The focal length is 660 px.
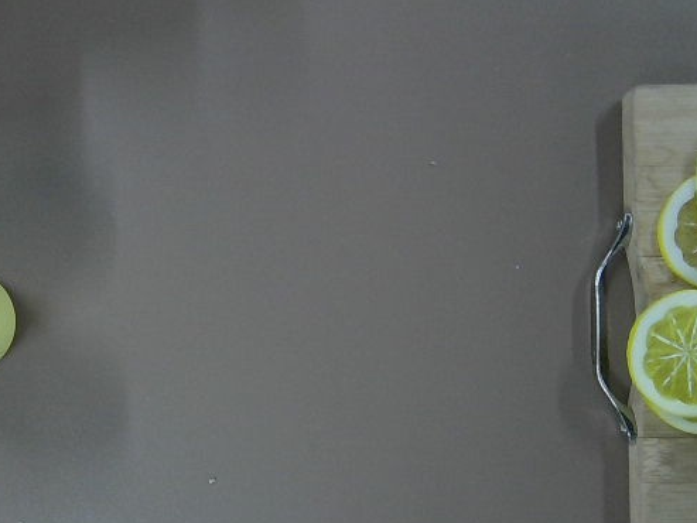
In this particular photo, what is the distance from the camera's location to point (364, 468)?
328 millimetres

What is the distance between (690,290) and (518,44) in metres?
0.146

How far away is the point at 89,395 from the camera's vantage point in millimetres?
334

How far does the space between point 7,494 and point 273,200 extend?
0.679ft

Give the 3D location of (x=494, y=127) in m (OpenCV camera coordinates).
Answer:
(0.073, -0.067, 0.339)

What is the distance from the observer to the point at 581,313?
33.1cm

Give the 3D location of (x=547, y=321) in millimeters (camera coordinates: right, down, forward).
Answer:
(99, 30, 331)

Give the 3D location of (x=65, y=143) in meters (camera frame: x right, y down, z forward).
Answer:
(-0.149, -0.062, 0.344)

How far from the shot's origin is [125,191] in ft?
1.119

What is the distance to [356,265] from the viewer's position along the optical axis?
336mm

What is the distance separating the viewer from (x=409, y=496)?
12.84 inches

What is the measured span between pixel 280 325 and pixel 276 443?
6.0cm

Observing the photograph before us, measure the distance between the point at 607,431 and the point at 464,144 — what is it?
159mm

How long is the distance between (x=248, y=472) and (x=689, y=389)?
212 mm

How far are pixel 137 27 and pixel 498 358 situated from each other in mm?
253

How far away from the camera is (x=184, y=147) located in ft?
1.122

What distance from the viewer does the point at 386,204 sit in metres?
0.338

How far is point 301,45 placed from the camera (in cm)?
34.4
